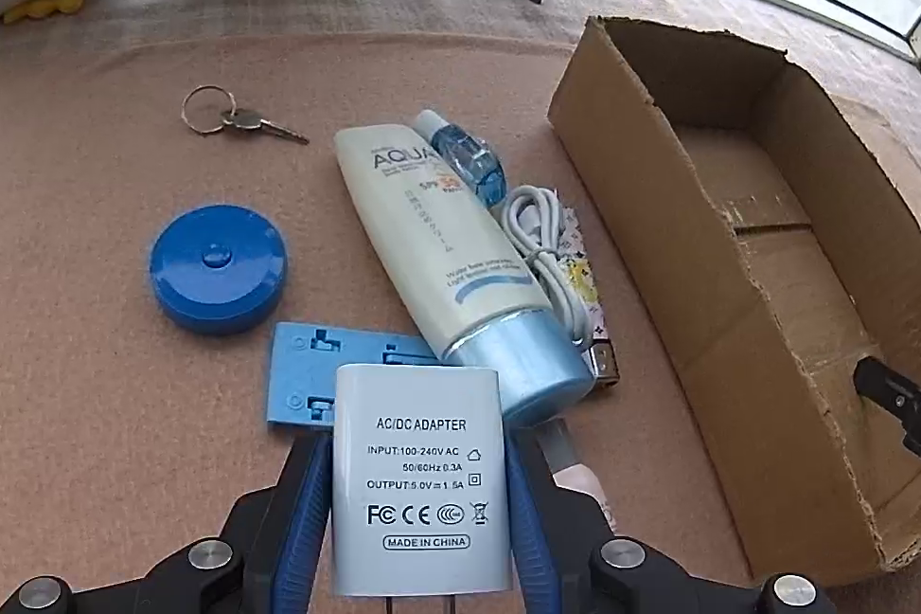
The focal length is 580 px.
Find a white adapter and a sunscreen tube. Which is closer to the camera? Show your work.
White adapter: pixel (419, 460), depth ≈ 10.5 cm
Sunscreen tube: pixel (467, 289), depth ≈ 18.2 cm
Depths: 10.5 < 18.2
Answer: white adapter
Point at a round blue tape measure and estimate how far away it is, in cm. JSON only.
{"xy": [220, 263], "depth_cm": 18.9}
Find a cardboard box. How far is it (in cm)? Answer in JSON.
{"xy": [777, 259], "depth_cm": 26.3}
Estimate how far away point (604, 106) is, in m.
0.232
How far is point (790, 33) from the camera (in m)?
0.486
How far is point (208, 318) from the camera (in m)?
0.180
